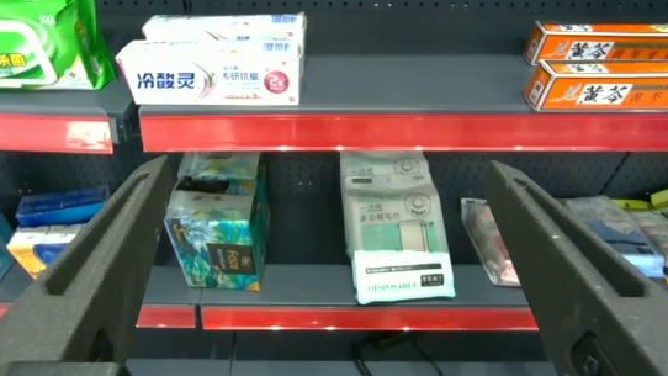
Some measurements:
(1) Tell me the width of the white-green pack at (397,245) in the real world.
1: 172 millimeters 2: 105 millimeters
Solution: 1: 172 millimeters
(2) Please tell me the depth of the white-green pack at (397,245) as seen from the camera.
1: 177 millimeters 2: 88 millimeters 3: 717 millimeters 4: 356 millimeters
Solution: 3: 717 millimeters
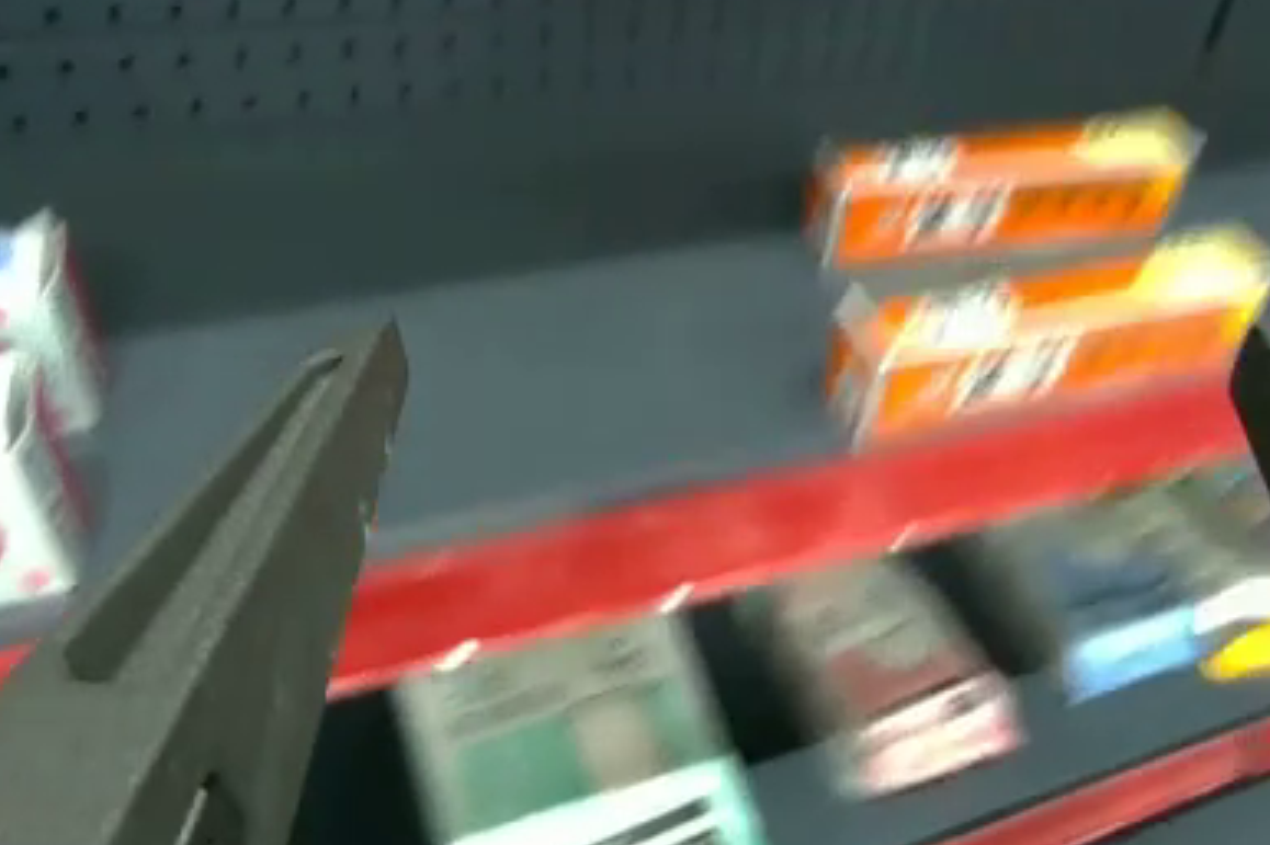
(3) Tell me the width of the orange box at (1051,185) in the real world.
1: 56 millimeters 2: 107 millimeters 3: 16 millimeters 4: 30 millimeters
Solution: 1: 56 millimeters
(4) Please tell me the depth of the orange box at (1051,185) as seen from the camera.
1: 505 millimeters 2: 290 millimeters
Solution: 1: 505 millimeters
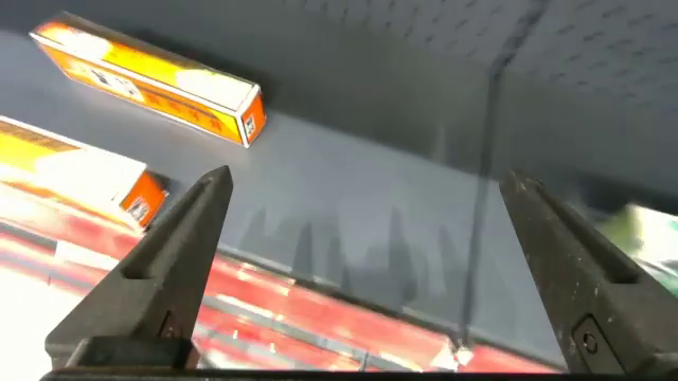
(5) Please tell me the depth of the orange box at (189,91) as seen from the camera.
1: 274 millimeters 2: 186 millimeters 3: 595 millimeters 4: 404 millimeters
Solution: 1: 274 millimeters
